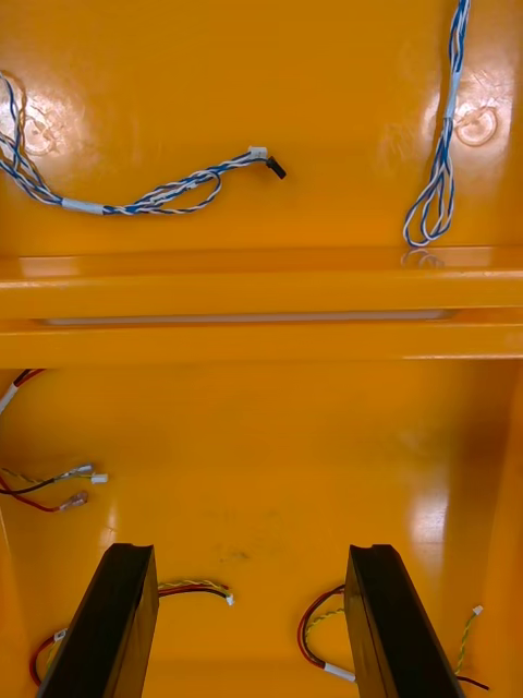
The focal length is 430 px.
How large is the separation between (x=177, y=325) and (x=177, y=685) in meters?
0.276

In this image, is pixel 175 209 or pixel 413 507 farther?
pixel 413 507

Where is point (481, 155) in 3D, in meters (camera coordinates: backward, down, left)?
(-0.206, -0.094, -0.111)

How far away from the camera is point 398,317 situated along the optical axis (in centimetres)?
16.4

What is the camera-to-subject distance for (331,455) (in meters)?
0.249

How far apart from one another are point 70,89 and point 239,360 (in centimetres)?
14.9

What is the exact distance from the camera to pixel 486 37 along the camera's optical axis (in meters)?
0.192

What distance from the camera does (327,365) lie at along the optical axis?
23.4 cm

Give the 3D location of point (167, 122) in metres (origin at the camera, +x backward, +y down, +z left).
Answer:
(-0.200, -0.106, 0.040)

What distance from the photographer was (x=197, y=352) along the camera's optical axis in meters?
0.164

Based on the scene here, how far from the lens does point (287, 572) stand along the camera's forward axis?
0.270 meters

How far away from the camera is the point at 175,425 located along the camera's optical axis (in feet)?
0.794

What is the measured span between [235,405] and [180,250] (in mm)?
88

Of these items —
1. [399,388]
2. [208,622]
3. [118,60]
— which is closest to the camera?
[118,60]

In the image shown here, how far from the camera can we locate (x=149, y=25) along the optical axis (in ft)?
0.620

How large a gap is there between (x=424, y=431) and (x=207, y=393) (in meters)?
0.126

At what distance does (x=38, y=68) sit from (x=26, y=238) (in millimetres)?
77

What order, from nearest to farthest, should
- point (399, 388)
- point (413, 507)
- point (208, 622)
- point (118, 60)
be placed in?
1. point (118, 60)
2. point (399, 388)
3. point (413, 507)
4. point (208, 622)

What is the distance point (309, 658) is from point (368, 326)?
0.250 m

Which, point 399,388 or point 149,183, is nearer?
point 149,183

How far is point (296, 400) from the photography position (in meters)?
0.239

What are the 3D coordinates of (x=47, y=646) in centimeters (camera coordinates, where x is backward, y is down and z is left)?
(-28.2, 19.8, 13.6)

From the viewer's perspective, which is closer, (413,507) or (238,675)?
(413,507)
